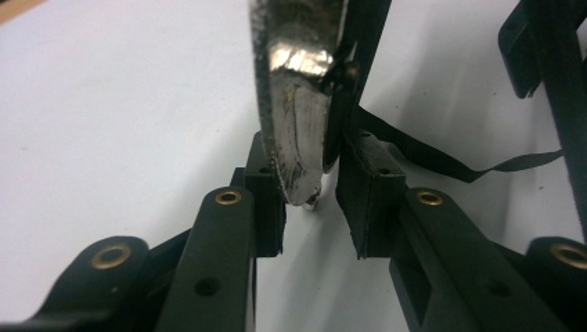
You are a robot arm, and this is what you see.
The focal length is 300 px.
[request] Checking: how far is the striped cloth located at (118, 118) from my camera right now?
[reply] Not in view
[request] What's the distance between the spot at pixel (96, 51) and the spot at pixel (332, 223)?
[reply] 22 cm
